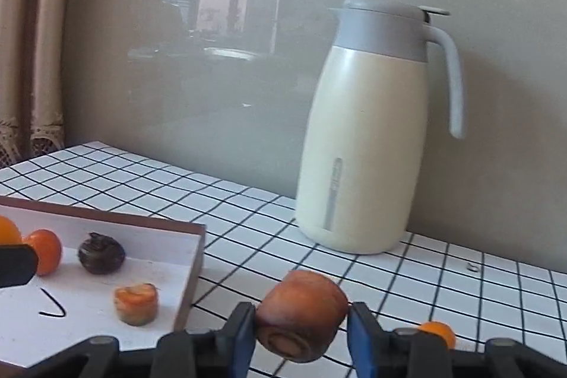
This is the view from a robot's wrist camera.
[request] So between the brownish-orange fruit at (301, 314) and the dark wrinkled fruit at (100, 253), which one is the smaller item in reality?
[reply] brownish-orange fruit
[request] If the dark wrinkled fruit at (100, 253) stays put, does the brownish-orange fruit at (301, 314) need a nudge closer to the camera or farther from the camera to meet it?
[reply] farther
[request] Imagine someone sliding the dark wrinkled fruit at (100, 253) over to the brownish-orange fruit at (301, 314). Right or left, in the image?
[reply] right
